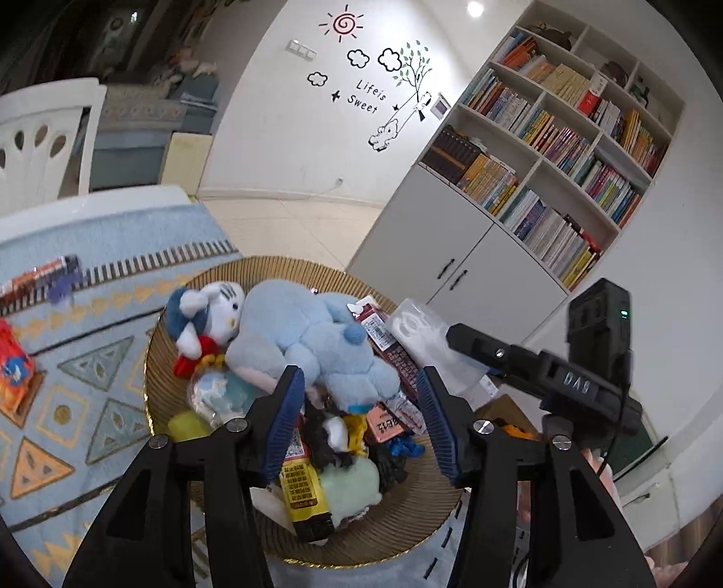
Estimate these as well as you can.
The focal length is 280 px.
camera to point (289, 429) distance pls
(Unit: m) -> 0.10 m
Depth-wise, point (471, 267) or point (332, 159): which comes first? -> point (471, 267)
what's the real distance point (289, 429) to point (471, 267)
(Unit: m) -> 1.33 m
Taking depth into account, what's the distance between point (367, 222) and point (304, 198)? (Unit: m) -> 0.78 m
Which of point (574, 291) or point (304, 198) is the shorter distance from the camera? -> point (574, 291)
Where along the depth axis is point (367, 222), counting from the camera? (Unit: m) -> 3.04 m
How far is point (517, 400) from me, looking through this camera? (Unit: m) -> 1.25 m
